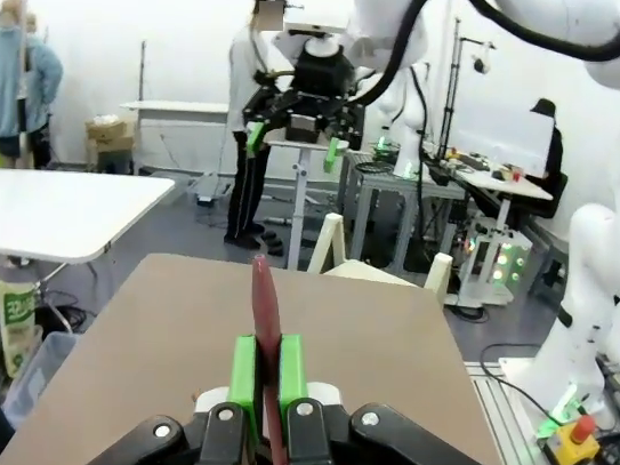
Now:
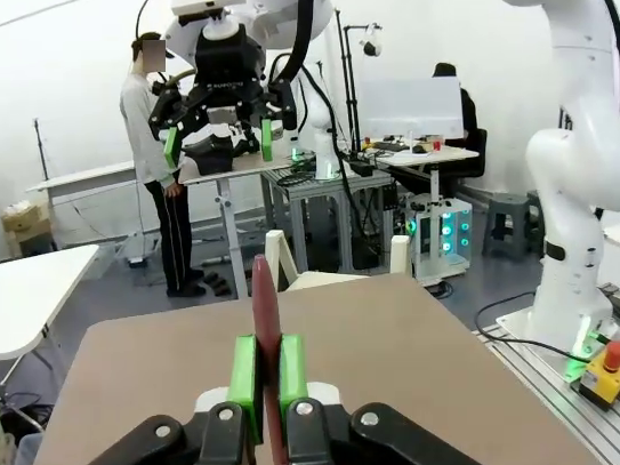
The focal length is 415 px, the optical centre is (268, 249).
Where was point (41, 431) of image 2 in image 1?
[70, 332]
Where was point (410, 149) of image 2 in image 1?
[490, 172]
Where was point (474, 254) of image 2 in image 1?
[520, 290]
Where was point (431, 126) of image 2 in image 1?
[515, 156]
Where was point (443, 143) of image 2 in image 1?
[523, 176]
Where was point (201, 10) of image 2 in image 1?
[307, 30]
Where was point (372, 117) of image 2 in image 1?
[464, 130]
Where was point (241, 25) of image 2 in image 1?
[340, 46]
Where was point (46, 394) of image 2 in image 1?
[84, 299]
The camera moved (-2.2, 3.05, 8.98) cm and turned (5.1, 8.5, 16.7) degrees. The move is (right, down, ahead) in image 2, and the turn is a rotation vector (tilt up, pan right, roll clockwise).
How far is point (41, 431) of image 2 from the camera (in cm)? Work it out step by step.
Same point in image 1: (70, 332)
Lens distortion: too large to triangulate
Depth by eye ≈ 153.6 cm
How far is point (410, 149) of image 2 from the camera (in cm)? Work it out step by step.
Same point in image 1: (490, 172)
Lens distortion: too large to triangulate
Depth by eye ≈ 247.1 cm
